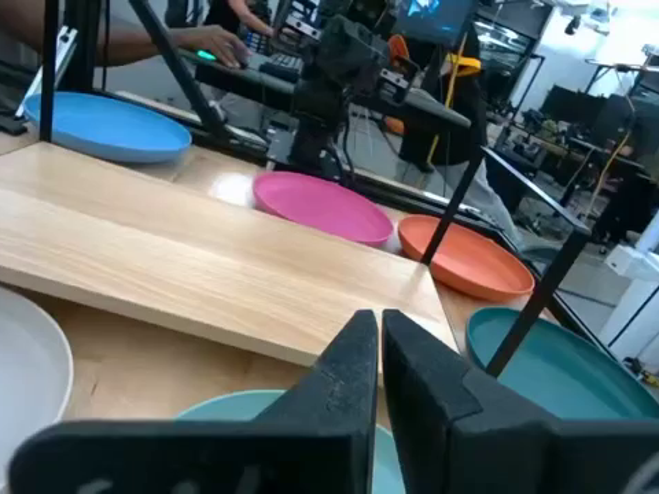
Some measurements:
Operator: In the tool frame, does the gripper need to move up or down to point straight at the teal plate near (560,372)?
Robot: down
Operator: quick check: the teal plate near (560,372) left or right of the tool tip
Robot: right
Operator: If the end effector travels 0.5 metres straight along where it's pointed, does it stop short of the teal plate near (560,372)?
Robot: no
